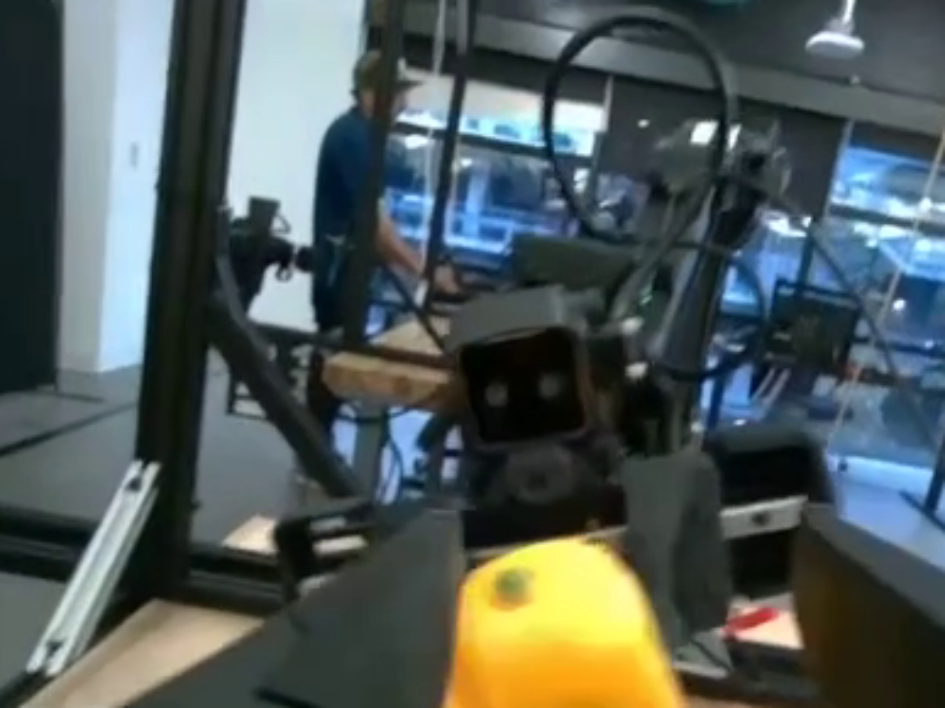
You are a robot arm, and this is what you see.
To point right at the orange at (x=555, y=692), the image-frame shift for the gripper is down.
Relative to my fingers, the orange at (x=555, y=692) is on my left.
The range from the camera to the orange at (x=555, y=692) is 14.8 centimeters.
